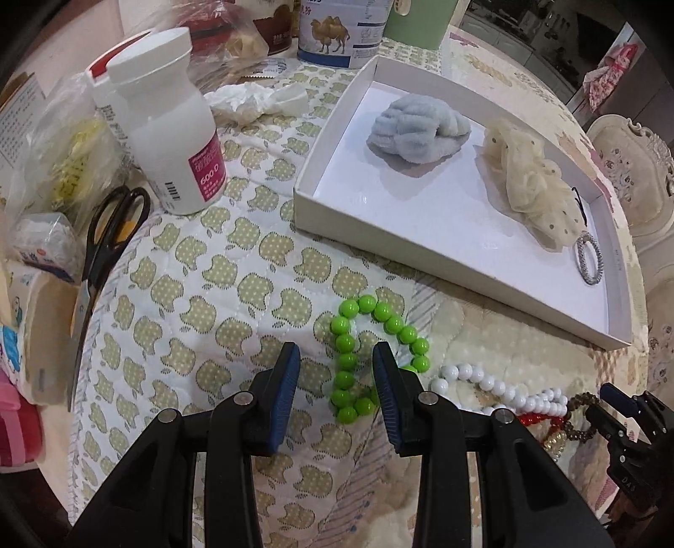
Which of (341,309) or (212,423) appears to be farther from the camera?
(341,309)

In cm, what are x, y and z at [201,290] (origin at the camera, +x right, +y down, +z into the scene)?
(-7.3, 0.4, 12.6)

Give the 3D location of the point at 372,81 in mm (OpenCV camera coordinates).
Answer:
(37, -210, 207)

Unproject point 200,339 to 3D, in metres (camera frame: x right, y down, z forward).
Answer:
(-0.071, 0.029, 0.119)

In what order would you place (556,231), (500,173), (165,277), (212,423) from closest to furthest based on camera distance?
(212,423) < (165,277) < (556,231) < (500,173)

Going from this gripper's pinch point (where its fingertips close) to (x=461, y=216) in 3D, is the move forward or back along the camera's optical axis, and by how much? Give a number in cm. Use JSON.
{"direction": "forward", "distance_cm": 3.2}

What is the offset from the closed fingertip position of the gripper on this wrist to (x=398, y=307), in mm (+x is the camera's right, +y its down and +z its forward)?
(34, -21, 10)

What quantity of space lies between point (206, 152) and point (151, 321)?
0.314ft

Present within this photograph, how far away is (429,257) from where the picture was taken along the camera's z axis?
0.123m

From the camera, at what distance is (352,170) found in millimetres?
162

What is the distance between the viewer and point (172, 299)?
0.121 metres

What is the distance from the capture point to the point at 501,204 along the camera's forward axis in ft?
0.569

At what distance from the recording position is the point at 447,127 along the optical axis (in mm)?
150

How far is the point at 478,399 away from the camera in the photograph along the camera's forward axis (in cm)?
12.8

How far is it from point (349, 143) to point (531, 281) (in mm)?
172

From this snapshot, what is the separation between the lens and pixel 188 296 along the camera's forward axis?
0.123m

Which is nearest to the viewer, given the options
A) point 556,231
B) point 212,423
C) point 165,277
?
point 212,423

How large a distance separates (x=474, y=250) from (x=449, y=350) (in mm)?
69

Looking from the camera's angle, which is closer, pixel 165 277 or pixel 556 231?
pixel 165 277

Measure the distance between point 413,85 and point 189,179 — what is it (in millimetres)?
234

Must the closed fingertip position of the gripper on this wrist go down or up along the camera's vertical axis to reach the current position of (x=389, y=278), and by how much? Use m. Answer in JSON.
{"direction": "up", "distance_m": 0.038}

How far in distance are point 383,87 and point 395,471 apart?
12.60 inches

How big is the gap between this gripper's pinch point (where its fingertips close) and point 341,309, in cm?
2.1

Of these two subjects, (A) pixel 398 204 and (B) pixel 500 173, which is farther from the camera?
(B) pixel 500 173

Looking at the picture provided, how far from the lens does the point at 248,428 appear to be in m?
0.067

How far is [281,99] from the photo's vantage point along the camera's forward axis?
0.530 feet

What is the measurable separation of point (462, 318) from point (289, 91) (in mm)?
208
